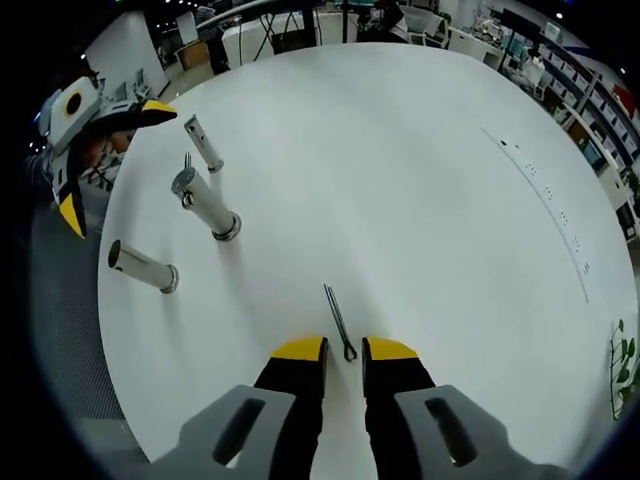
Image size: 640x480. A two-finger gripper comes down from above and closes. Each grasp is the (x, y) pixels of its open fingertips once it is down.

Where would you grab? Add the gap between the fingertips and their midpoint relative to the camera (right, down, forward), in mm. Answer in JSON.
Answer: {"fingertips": [[186, 230], [229, 186]], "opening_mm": 42, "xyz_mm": [-83, -24, 122]}

